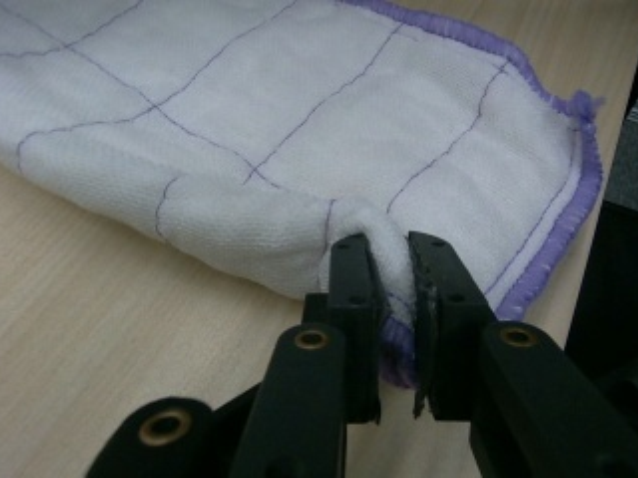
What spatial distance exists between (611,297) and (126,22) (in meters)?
0.293

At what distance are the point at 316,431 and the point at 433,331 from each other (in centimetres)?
3.2

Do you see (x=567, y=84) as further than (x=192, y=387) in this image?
Yes

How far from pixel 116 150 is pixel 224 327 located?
0.059 metres

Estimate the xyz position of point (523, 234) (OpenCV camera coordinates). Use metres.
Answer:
(0.057, -0.001, 0.116)

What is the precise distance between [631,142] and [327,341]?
128.1 centimetres

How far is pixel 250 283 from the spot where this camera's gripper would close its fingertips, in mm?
37

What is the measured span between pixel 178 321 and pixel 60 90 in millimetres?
84

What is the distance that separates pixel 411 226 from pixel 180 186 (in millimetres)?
61

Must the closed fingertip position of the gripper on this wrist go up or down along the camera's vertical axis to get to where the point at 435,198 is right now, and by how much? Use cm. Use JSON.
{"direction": "up", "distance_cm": 1.9}

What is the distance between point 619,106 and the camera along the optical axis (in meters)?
0.166

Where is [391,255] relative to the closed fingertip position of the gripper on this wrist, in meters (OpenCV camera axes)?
(-0.002, -0.004, -0.015)

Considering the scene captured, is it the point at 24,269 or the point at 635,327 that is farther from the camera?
the point at 635,327

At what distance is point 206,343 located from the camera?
12.0 centimetres

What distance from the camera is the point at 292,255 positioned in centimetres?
10.5

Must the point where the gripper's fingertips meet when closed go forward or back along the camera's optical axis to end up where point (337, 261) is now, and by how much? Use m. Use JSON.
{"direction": "back", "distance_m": 0.022}

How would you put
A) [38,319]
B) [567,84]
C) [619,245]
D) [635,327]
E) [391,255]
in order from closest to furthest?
[391,255] → [38,319] → [567,84] → [635,327] → [619,245]

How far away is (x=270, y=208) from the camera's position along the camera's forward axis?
0.107m

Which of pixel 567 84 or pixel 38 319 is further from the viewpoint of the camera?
pixel 567 84

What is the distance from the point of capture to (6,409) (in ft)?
0.367

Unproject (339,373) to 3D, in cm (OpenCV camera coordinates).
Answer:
(0.3, 1.9, 6.1)

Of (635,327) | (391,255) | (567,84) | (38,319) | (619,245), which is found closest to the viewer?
(391,255)

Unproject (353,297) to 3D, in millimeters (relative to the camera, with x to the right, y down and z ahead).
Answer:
(6, 11, 77)

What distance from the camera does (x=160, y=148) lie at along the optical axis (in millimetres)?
134

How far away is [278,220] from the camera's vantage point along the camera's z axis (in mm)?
104

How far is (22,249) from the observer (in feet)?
0.439

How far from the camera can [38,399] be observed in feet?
0.371
